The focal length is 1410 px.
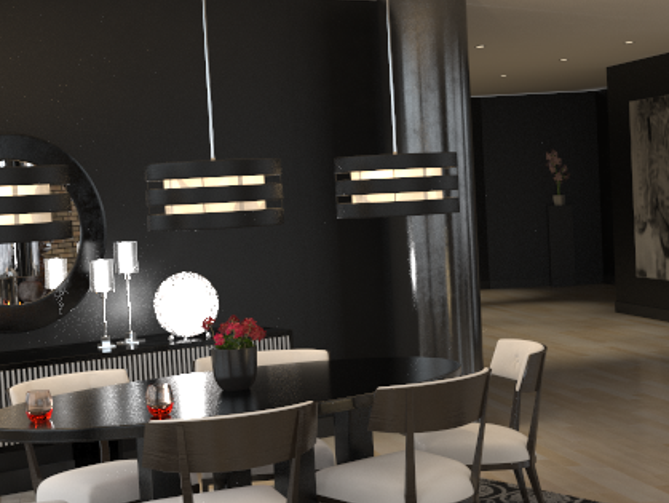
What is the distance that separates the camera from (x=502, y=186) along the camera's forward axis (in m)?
19.9

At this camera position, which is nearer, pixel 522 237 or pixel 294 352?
pixel 294 352

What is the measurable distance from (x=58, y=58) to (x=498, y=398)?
4023 mm

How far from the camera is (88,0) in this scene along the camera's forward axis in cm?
791

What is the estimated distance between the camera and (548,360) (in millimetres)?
11882

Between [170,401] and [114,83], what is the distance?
3.34 m

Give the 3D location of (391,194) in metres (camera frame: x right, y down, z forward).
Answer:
(0.24, -0.24, 5.92)

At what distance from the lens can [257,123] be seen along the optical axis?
8523 mm

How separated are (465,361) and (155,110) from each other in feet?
7.81

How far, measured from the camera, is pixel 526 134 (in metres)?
19.9

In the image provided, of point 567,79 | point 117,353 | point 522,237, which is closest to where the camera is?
point 117,353

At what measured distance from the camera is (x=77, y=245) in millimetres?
7858

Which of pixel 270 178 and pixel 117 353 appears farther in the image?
pixel 270 178

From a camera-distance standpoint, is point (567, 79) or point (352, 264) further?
point (567, 79)

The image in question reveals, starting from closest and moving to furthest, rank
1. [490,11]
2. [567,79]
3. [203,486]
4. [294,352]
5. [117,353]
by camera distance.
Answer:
[203,486], [294,352], [117,353], [490,11], [567,79]

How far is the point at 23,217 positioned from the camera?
4957 millimetres

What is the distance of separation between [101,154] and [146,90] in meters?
0.46

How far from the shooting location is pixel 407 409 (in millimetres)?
5233

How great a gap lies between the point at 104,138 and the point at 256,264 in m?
1.22

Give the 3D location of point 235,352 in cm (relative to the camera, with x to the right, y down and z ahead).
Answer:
(-39, 40, 556)

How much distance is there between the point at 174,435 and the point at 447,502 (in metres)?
1.21

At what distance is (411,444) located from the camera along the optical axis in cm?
527

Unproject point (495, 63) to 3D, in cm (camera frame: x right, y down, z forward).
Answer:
(165, -192, 1432)
